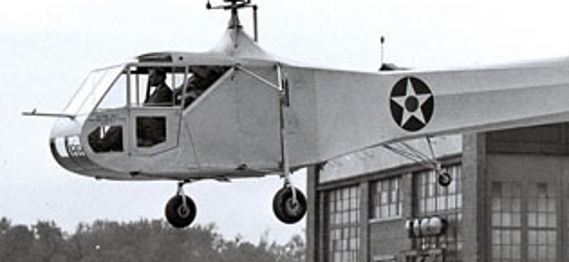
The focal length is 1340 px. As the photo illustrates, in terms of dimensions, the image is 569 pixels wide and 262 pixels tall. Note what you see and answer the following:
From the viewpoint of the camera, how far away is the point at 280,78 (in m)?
19.5

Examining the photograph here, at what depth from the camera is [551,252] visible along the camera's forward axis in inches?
1712

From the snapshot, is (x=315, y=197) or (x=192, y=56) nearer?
(x=192, y=56)

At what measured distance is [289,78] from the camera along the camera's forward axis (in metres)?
19.8

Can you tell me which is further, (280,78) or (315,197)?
(315,197)

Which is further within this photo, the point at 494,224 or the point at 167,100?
the point at 494,224

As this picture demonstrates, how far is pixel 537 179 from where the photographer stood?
143ft

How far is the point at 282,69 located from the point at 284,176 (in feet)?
5.28

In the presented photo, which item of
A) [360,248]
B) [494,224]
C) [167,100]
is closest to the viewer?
[167,100]

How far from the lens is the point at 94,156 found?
18.3m

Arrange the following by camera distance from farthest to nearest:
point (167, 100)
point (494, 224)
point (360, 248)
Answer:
point (360, 248) > point (494, 224) > point (167, 100)

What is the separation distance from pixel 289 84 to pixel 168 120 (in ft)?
7.10

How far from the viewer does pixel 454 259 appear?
4478cm

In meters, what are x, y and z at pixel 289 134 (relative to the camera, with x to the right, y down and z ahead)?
(0.08, 0.05, 19.58)

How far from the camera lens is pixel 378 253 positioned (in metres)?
51.3

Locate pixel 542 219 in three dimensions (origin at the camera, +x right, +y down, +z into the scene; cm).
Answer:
(844, 289, 4365)

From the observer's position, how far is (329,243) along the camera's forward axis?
185ft

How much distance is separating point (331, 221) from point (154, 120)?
125 feet

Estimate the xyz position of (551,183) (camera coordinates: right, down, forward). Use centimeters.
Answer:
(874, 171, 4374)

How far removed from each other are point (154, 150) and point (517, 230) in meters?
26.9

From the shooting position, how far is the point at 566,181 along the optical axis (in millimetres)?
43747

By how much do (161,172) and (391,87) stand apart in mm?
3991

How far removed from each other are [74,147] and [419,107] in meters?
5.38
